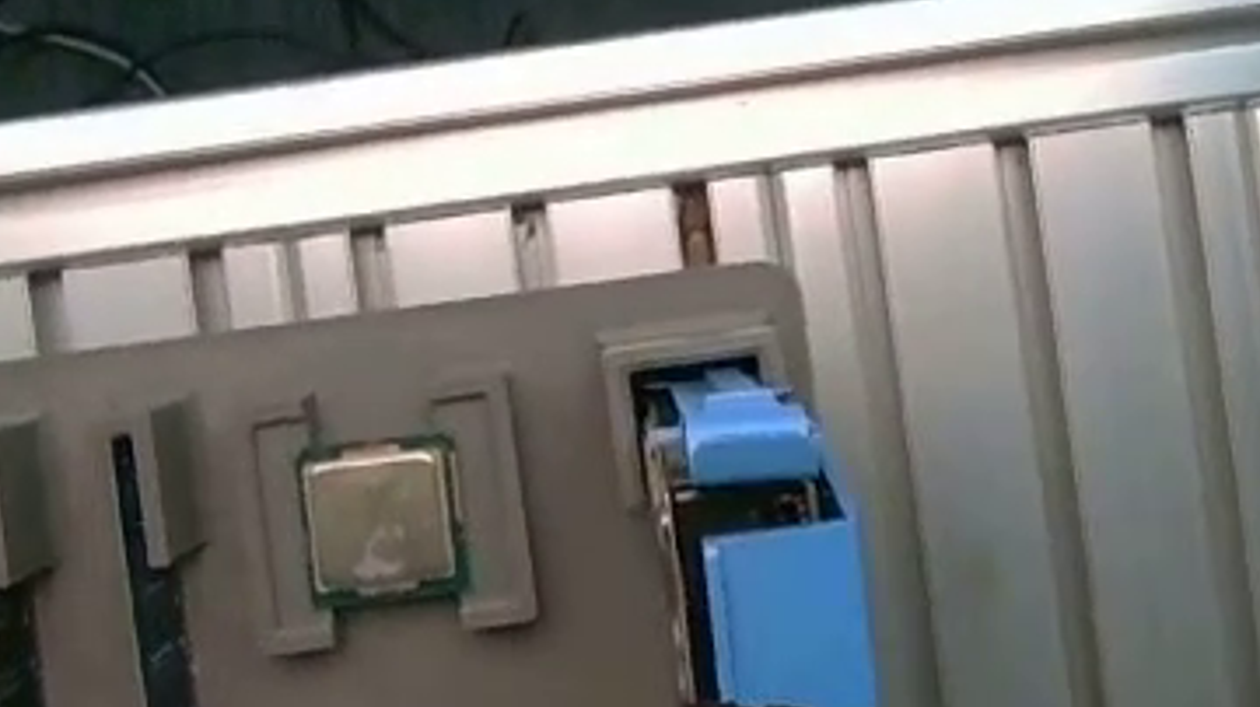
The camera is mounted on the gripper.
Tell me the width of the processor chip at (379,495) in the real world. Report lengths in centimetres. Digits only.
3.5
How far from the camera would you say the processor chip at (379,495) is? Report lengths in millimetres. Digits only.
319
